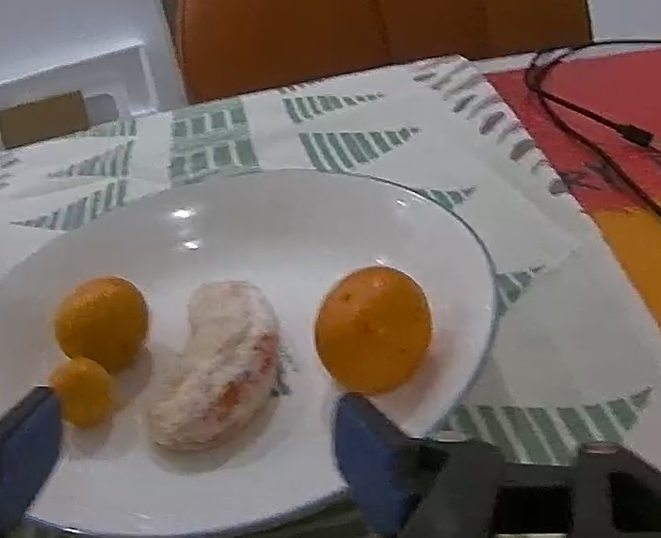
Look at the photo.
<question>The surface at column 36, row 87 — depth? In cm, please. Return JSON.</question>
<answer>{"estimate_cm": 164.9}</answer>
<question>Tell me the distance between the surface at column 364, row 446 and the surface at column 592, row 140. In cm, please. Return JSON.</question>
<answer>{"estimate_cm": 34.8}</answer>
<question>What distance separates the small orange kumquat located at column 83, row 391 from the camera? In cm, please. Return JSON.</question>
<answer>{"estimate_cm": 24.0}</answer>
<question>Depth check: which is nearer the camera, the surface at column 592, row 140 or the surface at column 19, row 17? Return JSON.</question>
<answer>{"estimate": "surface at column 592, row 140"}</answer>
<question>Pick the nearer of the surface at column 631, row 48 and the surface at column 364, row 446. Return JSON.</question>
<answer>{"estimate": "surface at column 364, row 446"}</answer>
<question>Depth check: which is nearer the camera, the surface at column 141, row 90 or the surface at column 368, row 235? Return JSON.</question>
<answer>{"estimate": "surface at column 368, row 235"}</answer>
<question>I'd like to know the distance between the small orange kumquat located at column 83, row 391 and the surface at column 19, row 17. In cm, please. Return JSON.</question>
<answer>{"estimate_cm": 166.5}</answer>
